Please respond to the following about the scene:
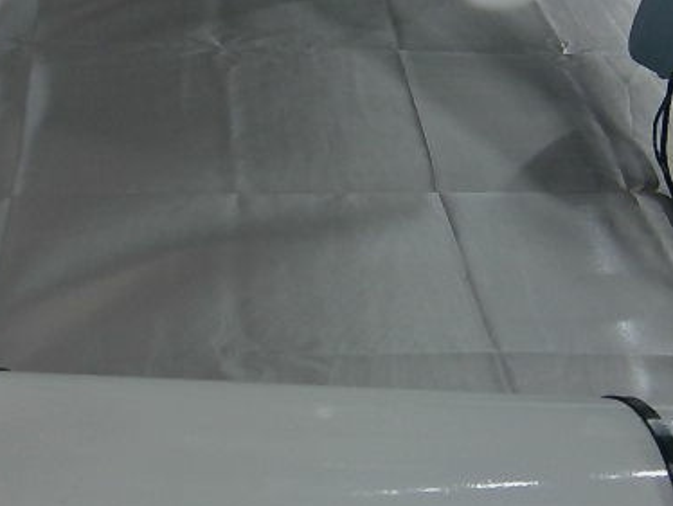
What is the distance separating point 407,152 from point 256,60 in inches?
7.19

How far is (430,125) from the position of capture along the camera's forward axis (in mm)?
778

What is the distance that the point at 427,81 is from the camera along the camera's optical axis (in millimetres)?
824

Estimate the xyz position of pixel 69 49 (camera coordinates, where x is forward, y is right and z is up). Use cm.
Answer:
(77.4, -25.4, 19.4)

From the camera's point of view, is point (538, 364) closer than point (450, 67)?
Yes

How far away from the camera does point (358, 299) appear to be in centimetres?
62.3

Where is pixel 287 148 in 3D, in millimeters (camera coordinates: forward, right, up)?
(728, -44, 92)

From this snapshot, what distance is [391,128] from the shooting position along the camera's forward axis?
0.77 metres

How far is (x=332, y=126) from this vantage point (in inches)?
29.76

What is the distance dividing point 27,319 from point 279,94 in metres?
0.33

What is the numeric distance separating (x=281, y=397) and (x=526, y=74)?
70.4 cm

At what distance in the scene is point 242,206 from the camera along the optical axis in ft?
2.21

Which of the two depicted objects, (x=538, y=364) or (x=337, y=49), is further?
(x=337, y=49)

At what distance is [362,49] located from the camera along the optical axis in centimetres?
84.7

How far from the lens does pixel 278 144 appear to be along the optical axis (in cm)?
73.0

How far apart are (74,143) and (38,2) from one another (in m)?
0.21

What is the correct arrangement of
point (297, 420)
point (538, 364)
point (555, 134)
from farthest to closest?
point (555, 134) → point (538, 364) → point (297, 420)

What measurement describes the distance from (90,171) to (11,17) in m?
0.22

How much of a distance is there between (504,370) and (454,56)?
1.264ft

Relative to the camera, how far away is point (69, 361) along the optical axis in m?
0.55

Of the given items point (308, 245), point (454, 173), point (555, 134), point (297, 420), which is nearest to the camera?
point (297, 420)

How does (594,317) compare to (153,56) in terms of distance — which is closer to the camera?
(594,317)

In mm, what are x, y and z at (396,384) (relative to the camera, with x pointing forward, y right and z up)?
(577, 41, -91)
